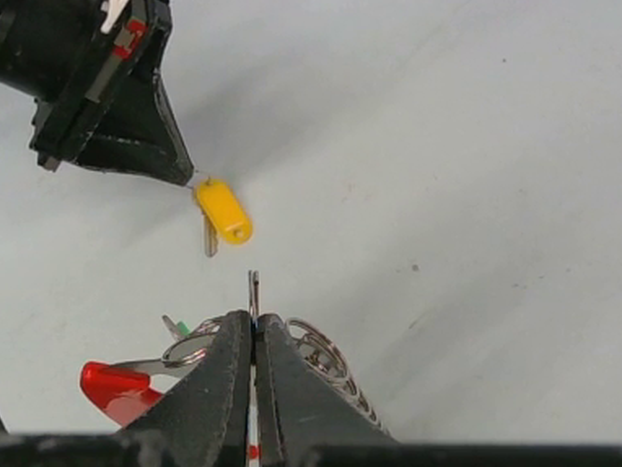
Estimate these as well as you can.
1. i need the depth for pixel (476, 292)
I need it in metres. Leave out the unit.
0.374
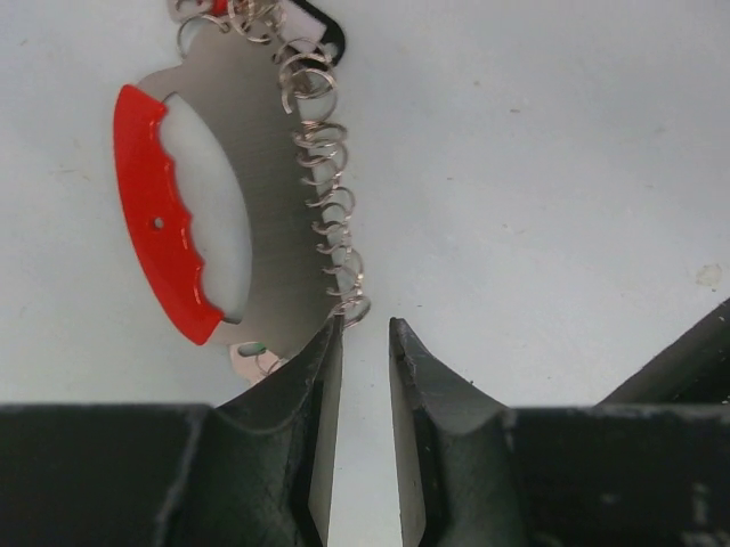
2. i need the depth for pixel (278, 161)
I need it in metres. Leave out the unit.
0.194
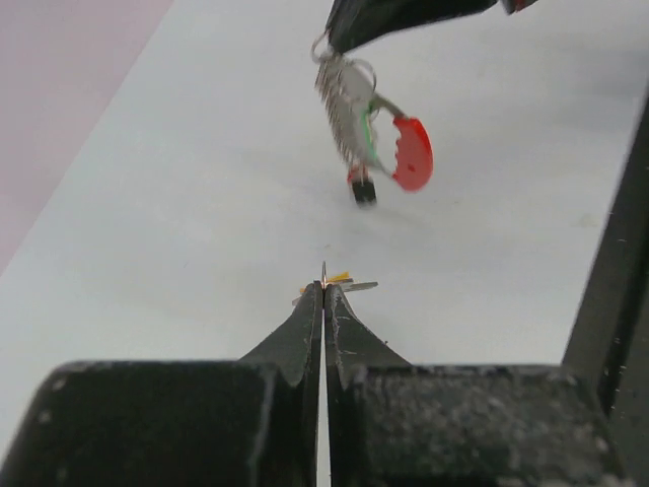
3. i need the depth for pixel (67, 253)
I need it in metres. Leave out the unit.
0.543
